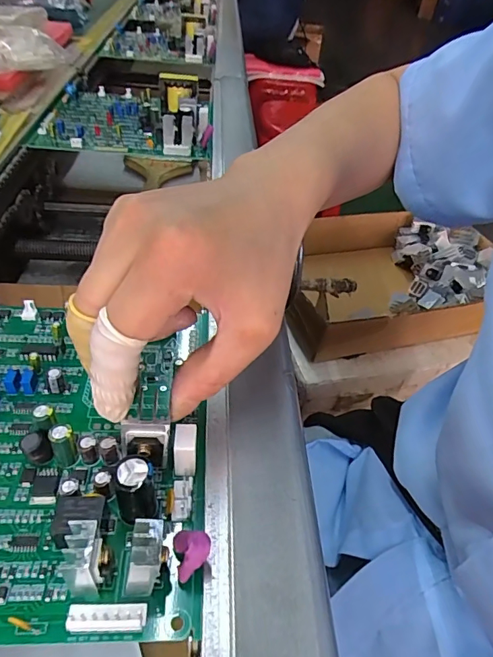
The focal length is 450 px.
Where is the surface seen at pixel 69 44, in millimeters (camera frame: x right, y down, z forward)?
(-297, -475, 760)

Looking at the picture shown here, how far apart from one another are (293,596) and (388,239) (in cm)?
73.9

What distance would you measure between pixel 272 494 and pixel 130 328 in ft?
0.313

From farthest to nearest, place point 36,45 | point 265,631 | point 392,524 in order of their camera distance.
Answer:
point 36,45 → point 392,524 → point 265,631

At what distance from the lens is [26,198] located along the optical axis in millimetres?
469

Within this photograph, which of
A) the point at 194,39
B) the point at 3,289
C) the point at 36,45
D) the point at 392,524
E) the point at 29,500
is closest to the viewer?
the point at 29,500

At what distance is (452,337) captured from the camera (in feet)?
2.193

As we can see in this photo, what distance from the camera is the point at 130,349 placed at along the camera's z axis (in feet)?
0.533

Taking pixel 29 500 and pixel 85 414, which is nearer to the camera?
pixel 29 500

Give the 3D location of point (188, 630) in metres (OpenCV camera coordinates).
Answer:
(-0.021, 0.111, 0.167)

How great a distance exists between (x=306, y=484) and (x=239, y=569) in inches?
1.86

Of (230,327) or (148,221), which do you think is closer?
(148,221)

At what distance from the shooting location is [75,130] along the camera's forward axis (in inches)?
19.52

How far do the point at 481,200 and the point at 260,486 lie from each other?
0.217m

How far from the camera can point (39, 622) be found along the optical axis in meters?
0.164

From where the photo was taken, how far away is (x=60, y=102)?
21.66 inches

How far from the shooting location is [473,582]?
18.0 centimetres

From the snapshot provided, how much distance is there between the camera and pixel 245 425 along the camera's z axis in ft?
0.723

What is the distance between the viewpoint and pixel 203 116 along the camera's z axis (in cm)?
51.5

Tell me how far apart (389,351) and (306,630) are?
0.519 m

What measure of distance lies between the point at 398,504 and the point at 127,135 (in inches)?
17.76

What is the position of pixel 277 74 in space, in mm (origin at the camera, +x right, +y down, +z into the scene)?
(128, -1058, 1889)
